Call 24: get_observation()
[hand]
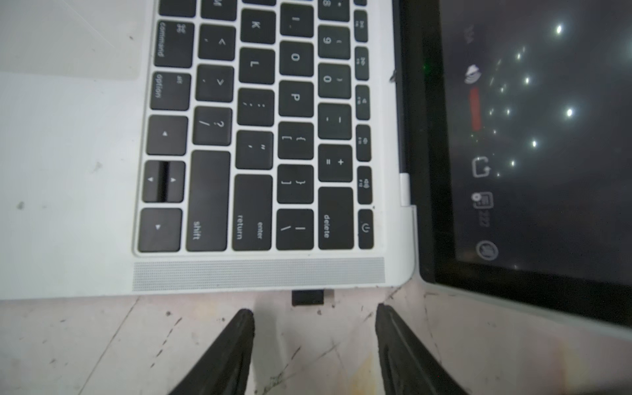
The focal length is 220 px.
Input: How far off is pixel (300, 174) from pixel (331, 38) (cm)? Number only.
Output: 6.6
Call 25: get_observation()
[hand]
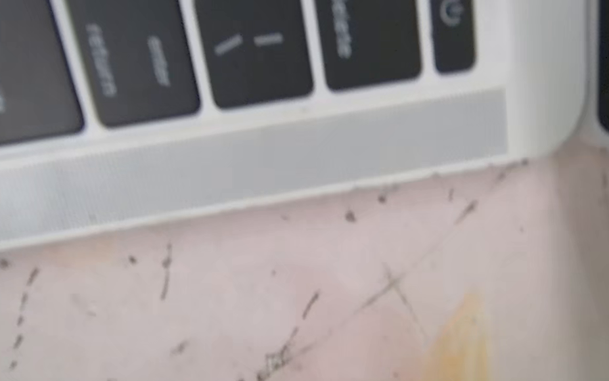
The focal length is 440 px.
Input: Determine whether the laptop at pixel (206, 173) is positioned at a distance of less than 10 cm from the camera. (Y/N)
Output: Y.
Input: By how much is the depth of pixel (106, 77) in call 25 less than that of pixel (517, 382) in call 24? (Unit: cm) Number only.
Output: 3.5
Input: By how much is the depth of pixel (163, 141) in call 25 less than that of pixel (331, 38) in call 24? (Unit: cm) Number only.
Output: 3.1
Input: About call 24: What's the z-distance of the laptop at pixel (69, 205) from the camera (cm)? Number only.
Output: 8.9
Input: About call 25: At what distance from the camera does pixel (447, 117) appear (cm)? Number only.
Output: 7.7
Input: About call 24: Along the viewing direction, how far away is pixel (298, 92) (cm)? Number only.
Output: 10.5
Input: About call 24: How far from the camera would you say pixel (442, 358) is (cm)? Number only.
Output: 10.9
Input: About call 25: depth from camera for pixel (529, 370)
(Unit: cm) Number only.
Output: 9.3
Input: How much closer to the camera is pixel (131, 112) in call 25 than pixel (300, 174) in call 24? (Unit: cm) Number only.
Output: 2.3
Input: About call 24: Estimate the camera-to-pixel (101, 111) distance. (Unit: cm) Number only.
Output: 9.4
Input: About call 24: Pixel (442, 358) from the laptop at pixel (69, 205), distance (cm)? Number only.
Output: 17.8
